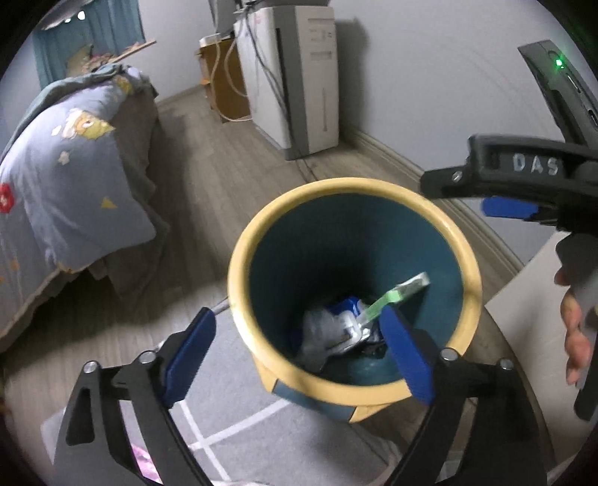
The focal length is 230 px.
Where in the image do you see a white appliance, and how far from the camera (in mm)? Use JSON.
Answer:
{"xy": [299, 75], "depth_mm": 566}

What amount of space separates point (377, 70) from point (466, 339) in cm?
73.0

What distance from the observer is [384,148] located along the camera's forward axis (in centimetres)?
68.8

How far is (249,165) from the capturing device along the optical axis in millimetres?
805

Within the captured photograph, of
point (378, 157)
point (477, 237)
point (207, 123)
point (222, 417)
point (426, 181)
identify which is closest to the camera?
point (426, 181)

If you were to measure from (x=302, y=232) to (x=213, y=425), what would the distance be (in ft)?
0.822

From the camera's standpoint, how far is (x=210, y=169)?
82.9 centimetres

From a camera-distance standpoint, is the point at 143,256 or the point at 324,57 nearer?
the point at 143,256

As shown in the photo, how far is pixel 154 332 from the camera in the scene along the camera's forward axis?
44.2 cm

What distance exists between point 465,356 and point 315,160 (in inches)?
29.61

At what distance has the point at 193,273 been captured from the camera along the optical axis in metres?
0.537

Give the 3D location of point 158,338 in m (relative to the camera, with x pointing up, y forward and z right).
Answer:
(-0.213, 0.434, -0.330)

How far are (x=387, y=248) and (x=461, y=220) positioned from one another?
1.224 feet

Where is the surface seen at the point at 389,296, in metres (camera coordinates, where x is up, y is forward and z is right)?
(-0.061, 0.266, 0.112)

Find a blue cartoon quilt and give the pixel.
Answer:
(64, 180)

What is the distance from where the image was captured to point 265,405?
0.540 ft

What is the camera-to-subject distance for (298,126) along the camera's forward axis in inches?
27.70

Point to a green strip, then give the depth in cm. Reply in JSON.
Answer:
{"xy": [396, 295], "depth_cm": 25.8}

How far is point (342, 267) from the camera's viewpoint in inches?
15.18

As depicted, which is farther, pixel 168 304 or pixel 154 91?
pixel 154 91
